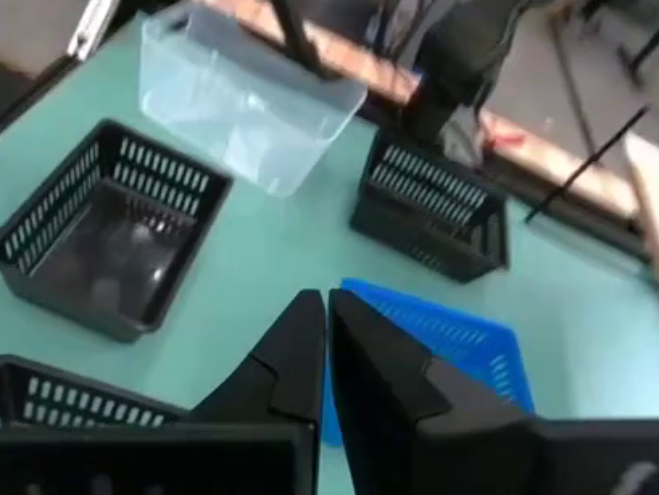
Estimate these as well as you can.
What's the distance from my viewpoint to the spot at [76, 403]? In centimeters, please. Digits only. 27.7
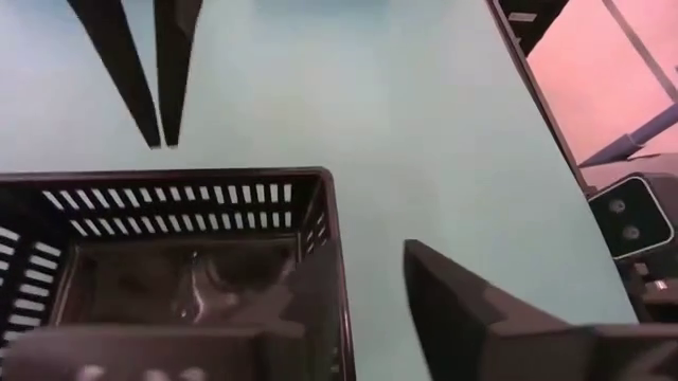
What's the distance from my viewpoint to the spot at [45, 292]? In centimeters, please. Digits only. 17.7
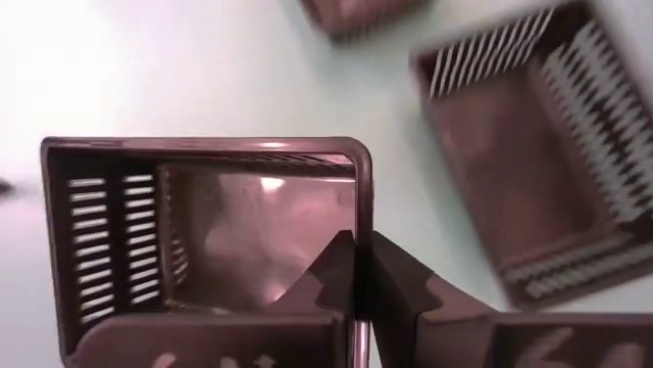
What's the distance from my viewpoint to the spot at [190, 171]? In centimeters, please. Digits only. 16.0
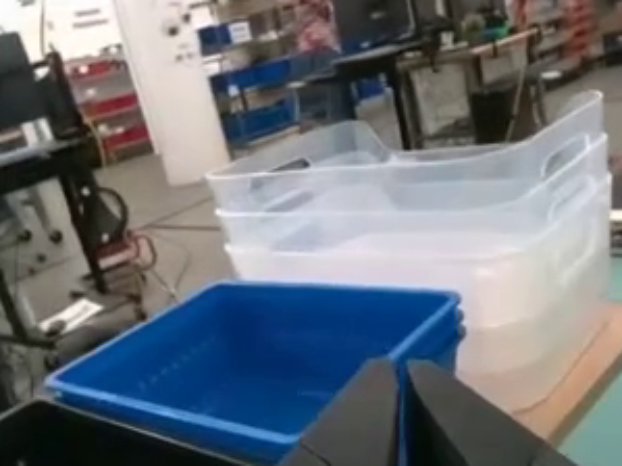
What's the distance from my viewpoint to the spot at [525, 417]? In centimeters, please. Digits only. 31.4
